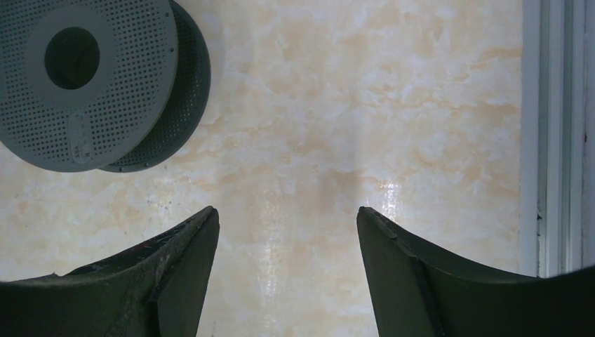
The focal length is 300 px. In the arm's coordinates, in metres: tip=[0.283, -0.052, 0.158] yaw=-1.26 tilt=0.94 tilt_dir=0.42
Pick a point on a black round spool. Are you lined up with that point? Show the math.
Black round spool: at (90, 49)
Where the gripper would land if lowered straight down: (314, 201)
Gap right in the image ≈ -0.204 m
Gap up in the image ≈ 0.140 m
Image right, in the arm's axes = (cos(yaw), sin(yaw)) = (cos(-1.26), sin(-1.26)) = (0.306, -0.952)
Image up, in the arm's axes = (-sin(yaw), cos(yaw)) = (0.952, 0.306)
Move = gap right × image right + gap up × image up = -0.204 × (0.306, -0.952) + 0.140 × (0.952, 0.306) = (0.071, 0.237) m
New position = tip + move = (0.283, -0.052) + (0.071, 0.237) = (0.354, 0.185) m
Distance to move = √(0.071² + 0.237²) = 0.247 m
Lined up (within 0.02 m)? 0.247 ≥ 0.02, so no
